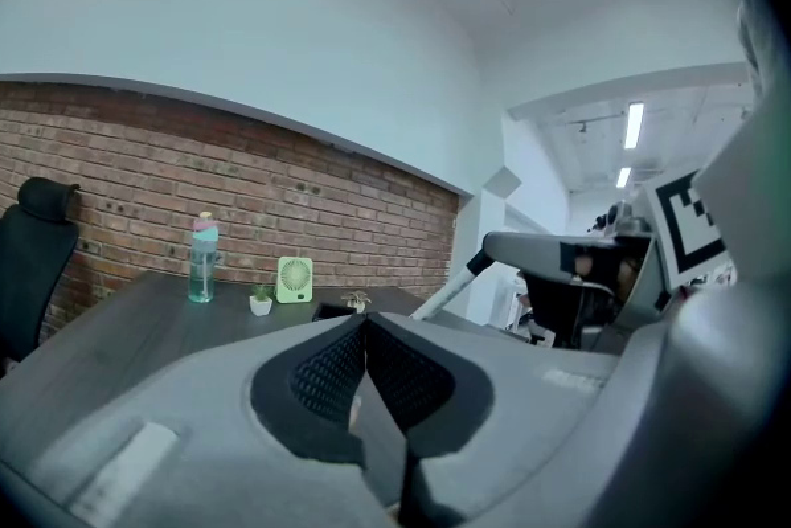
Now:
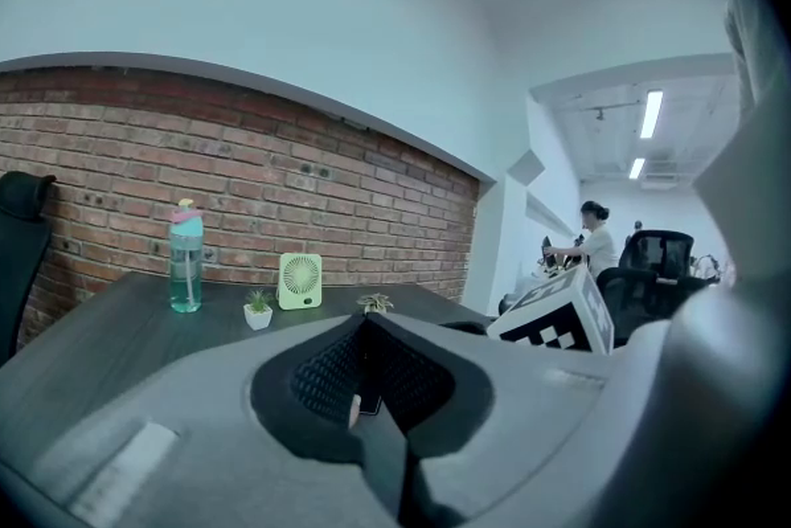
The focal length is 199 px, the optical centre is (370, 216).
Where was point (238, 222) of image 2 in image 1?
[243, 231]
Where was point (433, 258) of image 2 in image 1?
[414, 265]
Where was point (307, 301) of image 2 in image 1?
[300, 296]
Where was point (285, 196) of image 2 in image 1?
[283, 210]
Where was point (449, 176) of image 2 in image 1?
[428, 192]
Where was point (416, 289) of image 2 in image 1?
[398, 292]
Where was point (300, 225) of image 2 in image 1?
[295, 234]
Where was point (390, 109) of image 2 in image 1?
[373, 136]
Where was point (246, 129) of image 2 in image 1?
[251, 153]
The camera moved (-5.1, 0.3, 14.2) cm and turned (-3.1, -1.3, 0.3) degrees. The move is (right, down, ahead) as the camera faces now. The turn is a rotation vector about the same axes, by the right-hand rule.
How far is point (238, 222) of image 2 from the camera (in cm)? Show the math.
Match in image 1: (243, 231)
Lens distortion: too large to triangulate
Estimated depth ≈ 61.4 cm
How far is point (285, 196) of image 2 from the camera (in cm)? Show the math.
Match in image 1: (283, 210)
Lens distortion: small
Corrected for the turn = (283, 210) rotated by (3.1, 1.3, -0.3) degrees = (288, 200)
Disparity in y = 200 - 196 = 4 px, too small to triangulate
Estimated depth ≈ 69.1 cm
